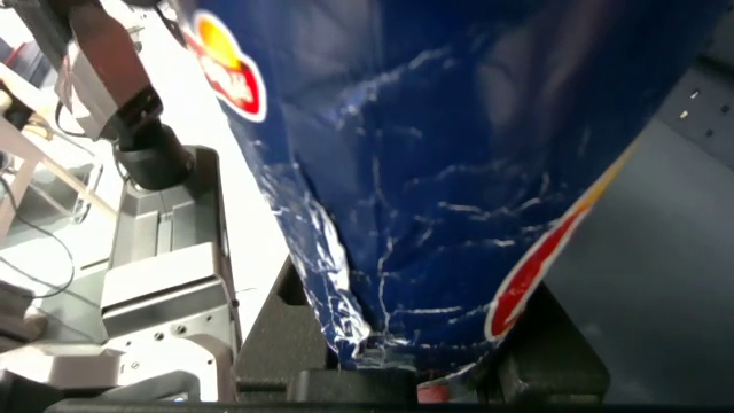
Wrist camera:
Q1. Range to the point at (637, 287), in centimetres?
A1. Estimated at 24.5cm.

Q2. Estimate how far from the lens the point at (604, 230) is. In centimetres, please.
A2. Somewhere near 27.4cm.

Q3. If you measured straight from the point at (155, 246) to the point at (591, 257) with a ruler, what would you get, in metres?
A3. ~0.472m

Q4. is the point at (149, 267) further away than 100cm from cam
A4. No.

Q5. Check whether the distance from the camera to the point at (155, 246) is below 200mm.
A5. No.

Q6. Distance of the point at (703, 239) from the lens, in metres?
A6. Its depth is about 0.253m.

